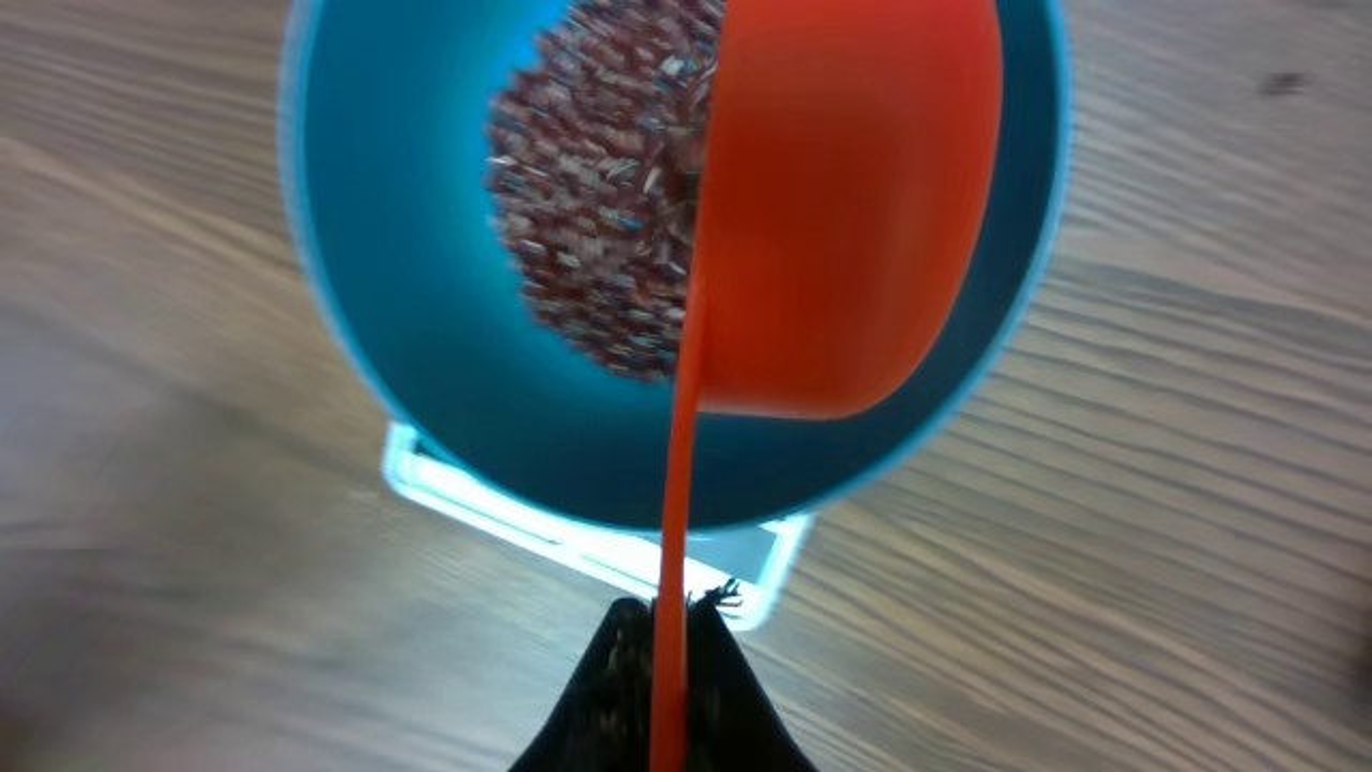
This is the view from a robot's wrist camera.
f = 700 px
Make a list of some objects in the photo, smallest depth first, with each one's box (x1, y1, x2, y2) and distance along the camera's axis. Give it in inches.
1. blue bowl: [279, 0, 1070, 530], 7.0 in
2. reddish brown beans: [487, 0, 722, 382], 7.9 in
3. white kitchen scale: [382, 425, 812, 630], 9.6 in

